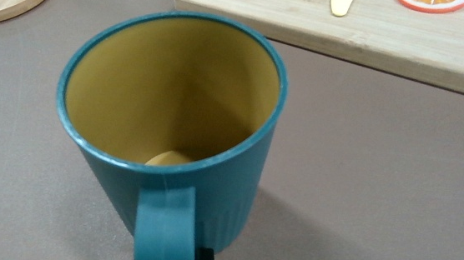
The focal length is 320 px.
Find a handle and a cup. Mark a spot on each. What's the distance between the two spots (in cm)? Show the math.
Handle: pixel (167, 237), depth: about 9.2 cm
Cup: pixel (180, 179), depth: about 9.5 cm
Offset in the image plane: about 1.7 cm
Depth offset = 9.5 - 9.2 = 0.3 cm
Distance = sqrt(offset in the image plane^2 + depth offset^2) = sqrt(1.7^2 + 0.3^2) = 1.7 cm
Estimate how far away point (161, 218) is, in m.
0.094
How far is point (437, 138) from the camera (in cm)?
20.9
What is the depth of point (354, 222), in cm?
17.9
